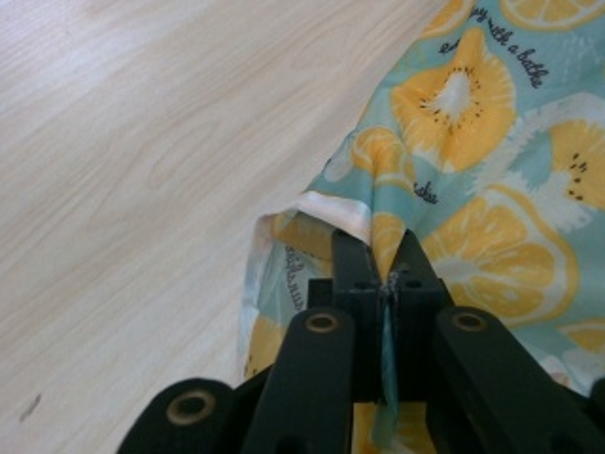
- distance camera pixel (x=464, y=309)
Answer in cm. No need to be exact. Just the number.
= 7
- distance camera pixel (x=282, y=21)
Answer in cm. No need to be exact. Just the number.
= 18
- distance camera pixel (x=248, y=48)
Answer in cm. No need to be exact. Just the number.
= 18
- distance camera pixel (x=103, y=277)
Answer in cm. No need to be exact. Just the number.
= 16
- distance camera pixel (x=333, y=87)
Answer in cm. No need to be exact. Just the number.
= 17
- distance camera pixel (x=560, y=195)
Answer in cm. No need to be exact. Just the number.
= 14
